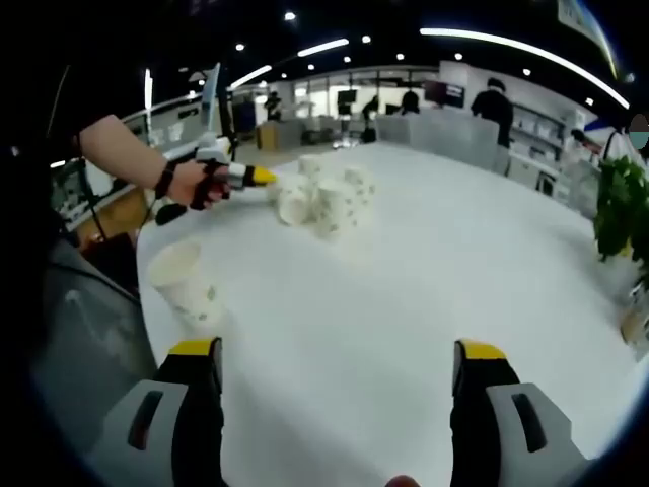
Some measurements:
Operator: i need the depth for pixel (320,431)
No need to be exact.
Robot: 5 in
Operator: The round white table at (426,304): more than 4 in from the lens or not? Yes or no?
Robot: yes
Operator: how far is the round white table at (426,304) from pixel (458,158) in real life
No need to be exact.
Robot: 38 in
